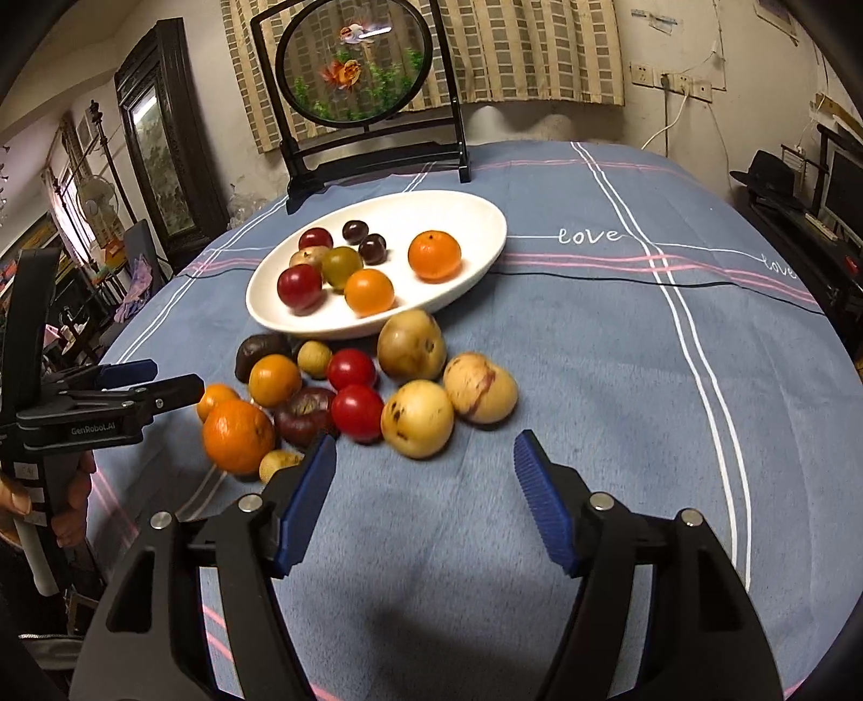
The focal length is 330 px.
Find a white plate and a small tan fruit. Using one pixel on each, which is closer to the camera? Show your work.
White plate: at (478, 225), depth ≈ 31.0 cm
Small tan fruit: at (480, 390), depth ≈ 15.9 cm
Compare the depths: 15.9 < 31.0
Closer to the camera: small tan fruit
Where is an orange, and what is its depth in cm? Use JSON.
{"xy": [238, 432], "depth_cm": 15.8}
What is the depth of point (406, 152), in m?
0.537
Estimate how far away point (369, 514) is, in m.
0.150
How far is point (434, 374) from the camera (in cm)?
19.7
